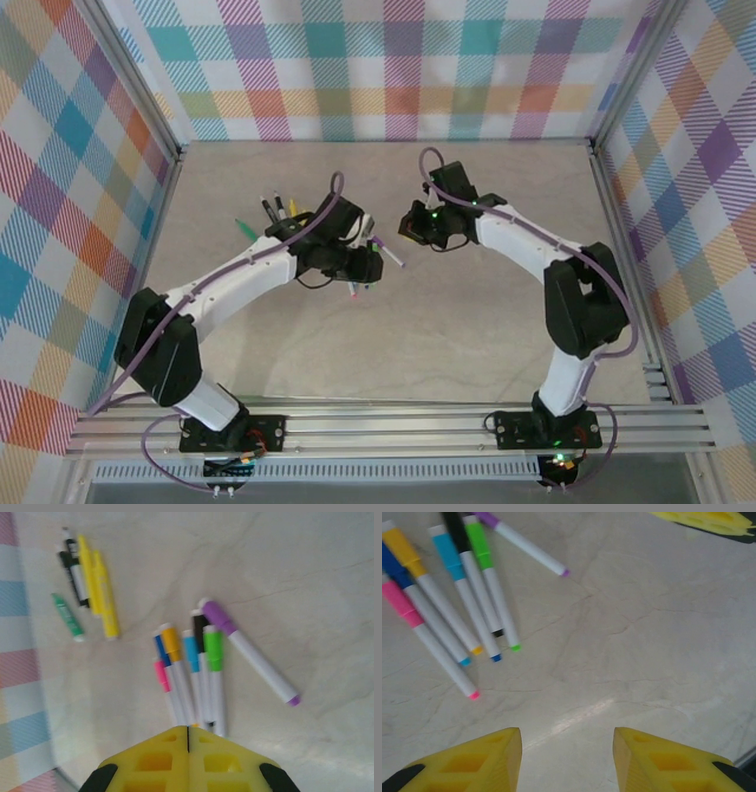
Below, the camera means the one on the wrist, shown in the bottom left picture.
Between point (184, 764) and the purple pen seen at (248, 652), the one more in the foreground is point (184, 764).
The z-distance from the camera to point (37, 635) is fifty-four centimetres.
From where the picture was taken, point (238, 585) is about nineteen centimetres away.
Of point (314, 728) and point (246, 719), the one farther from the camera is point (246, 719).
The distance of the purple pen seen at (248, 652) from point (246, 719) is about six centimetres.
Point (210, 611) lies at roughly twenty centimetres from the camera.
Point (275, 716) appears at a camera distance of nineteen centimetres.
